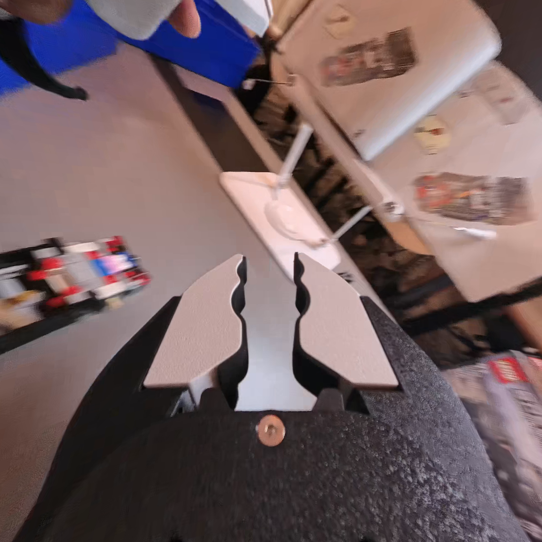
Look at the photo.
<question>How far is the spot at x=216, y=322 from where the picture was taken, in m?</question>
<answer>0.082 metres</answer>
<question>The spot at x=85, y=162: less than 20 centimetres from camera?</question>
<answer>no</answer>
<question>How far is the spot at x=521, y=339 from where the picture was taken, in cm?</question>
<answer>117.1 centimetres</answer>
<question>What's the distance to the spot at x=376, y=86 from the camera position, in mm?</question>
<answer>225 millimetres</answer>
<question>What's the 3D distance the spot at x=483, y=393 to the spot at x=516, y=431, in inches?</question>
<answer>1.9 inches</answer>
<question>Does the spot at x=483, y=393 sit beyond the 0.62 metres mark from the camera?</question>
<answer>no</answer>
